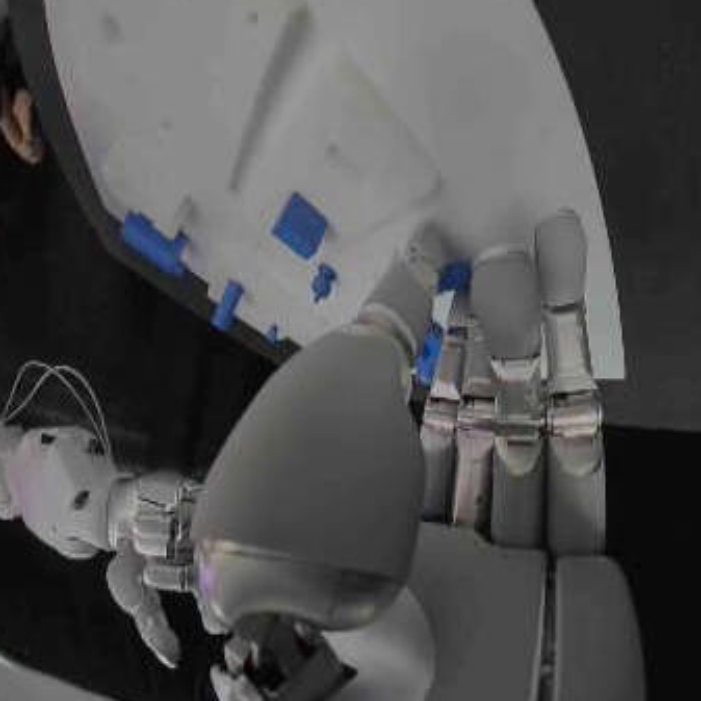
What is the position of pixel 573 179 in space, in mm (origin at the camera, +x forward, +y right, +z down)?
(68, 71, -46)

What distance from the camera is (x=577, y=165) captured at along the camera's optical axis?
6.4 centimetres

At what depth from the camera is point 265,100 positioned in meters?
0.09

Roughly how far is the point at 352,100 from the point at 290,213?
2.03 inches

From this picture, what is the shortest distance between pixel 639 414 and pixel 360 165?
285 mm

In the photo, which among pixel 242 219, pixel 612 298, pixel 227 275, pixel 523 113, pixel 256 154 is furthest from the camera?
pixel 227 275

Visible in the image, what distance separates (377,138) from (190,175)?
0.13 metres

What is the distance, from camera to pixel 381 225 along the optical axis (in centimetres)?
12.1

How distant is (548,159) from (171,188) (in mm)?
216

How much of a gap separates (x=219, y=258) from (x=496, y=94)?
0.24m

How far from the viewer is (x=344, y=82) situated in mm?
76

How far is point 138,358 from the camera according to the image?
76.6 cm

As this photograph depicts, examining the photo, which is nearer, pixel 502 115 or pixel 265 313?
pixel 502 115

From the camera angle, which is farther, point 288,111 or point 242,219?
point 242,219

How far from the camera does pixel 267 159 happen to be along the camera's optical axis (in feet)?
0.40

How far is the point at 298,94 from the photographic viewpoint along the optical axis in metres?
0.09

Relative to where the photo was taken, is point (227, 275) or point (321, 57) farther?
point (227, 275)

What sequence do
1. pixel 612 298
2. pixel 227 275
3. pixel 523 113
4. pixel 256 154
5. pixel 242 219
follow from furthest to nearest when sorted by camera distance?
pixel 227 275, pixel 242 219, pixel 256 154, pixel 612 298, pixel 523 113

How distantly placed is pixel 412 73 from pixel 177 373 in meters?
1.00

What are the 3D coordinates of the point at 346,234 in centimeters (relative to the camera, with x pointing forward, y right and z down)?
(13.3, -0.3, -4.5)

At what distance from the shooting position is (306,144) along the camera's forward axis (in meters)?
0.10

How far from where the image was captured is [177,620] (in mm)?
894

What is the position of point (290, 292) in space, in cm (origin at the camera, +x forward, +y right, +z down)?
(24.1, -5.2, -4.0)
